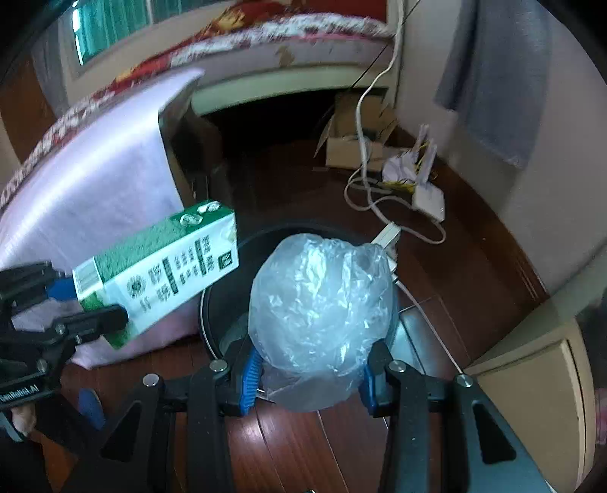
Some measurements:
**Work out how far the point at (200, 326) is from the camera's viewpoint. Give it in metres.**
about 0.249 m

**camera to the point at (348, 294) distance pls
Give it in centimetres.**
about 8.3 cm

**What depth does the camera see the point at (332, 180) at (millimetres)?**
about 759 mm

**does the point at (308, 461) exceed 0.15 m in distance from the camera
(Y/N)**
Y

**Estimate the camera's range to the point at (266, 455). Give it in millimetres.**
about 342 mm

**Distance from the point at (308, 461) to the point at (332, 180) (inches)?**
about 31.5 in

